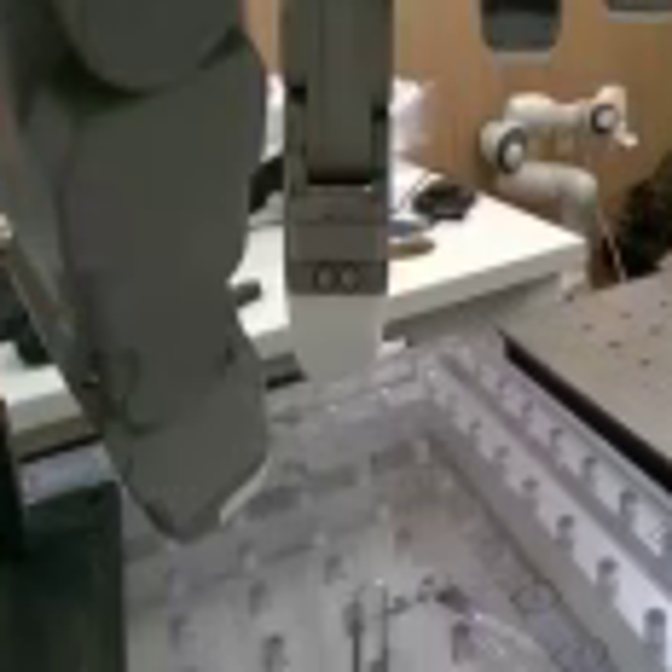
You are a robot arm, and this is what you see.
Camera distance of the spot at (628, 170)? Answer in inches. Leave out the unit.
118.3

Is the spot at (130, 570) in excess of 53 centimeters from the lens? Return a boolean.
false

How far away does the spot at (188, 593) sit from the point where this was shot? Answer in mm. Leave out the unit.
268

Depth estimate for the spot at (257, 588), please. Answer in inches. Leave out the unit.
10.4

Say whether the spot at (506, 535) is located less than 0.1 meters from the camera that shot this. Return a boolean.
false

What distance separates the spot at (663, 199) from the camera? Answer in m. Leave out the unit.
2.926

